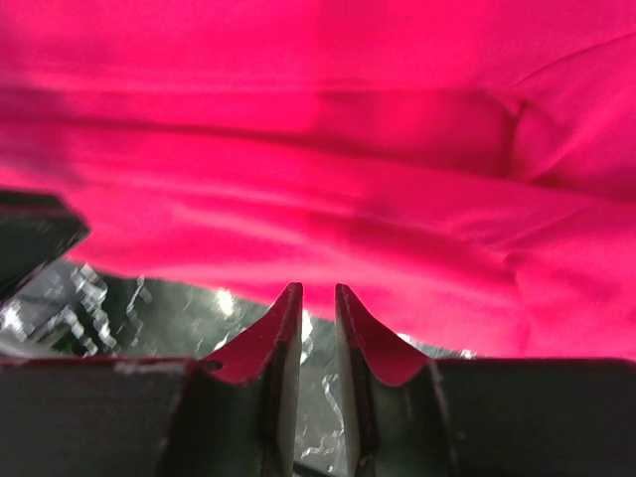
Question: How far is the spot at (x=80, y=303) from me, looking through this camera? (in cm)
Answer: 30.1 centimetres.

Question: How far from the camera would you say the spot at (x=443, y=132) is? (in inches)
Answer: 4.9 inches.

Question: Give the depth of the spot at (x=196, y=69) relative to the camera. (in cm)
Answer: 14.5 centimetres.

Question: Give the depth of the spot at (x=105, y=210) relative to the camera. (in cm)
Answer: 20.3 centimetres.

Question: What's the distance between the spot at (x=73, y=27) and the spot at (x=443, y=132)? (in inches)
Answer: 5.9 inches.

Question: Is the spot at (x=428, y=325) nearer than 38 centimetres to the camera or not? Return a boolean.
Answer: True

